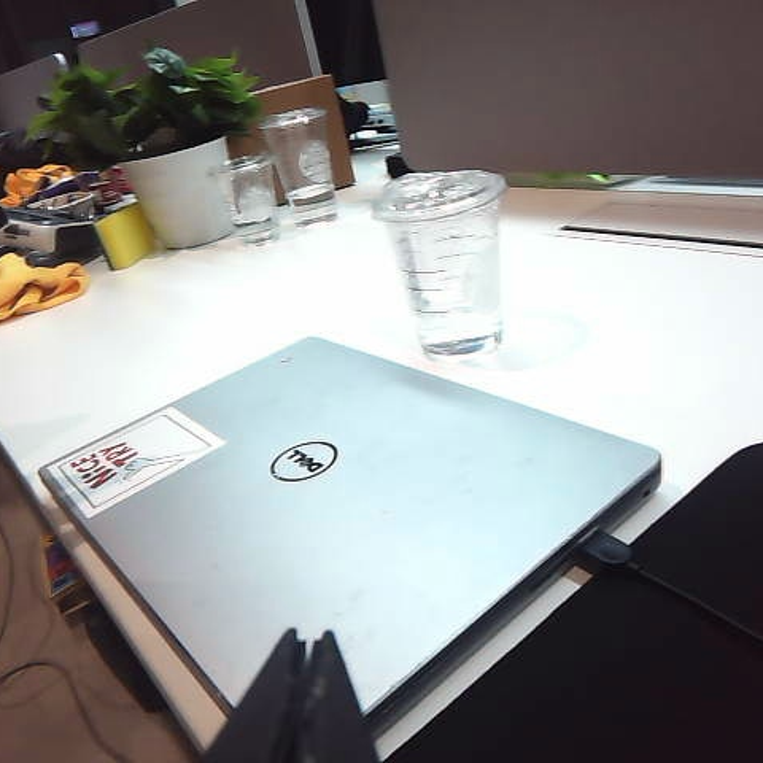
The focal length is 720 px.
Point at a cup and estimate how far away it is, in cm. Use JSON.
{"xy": [439, 215], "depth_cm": 47.3}
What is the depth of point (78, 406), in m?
0.623
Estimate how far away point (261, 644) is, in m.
0.300
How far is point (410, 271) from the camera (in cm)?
51.8
